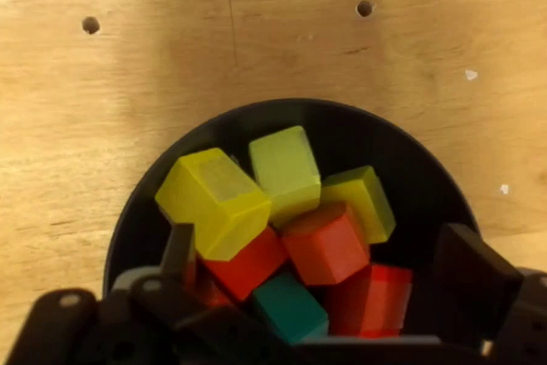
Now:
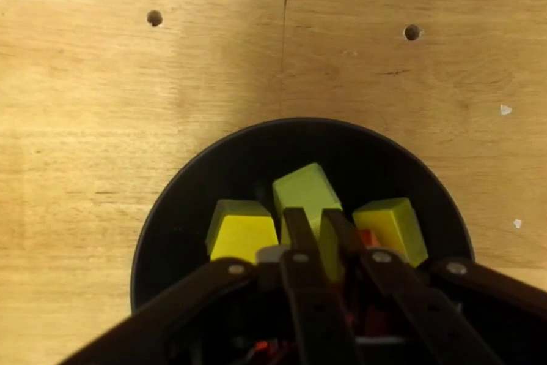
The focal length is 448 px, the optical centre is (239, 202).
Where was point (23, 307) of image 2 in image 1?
out of view
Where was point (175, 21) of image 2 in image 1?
[114, 26]
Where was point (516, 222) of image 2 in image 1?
[503, 187]
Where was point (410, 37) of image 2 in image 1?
[363, 13]
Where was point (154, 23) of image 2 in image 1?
[91, 30]
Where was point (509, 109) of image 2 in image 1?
[474, 73]
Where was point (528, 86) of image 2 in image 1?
[488, 48]
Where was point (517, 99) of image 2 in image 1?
[480, 62]
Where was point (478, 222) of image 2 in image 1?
[465, 193]
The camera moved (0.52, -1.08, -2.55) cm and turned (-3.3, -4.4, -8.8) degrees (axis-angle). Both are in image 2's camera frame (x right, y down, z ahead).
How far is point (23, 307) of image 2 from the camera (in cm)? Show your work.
In image 1: out of view, so can't triangulate
Depth by eye ≈ 28.4 cm
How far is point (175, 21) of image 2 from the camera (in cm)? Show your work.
In image 1: (114, 26)
Lens distortion: small
With the camera's turn undone = (114, 26) rotated by (3.3, 4.4, 8.8) degrees = (178, -16)
Disparity in y = -16 - 21 = -37 px
Pixels from centre = -16 - 202 = -218 px
Depth = (focal length × move down - pixels from centre × move ahead) / disparity = (448 × (-1.08) - (-218) × (-2.55)) / (-37) = (-483.84 - 555.9) / (-37) = -1039.74 / (-37) = 28.1 cm
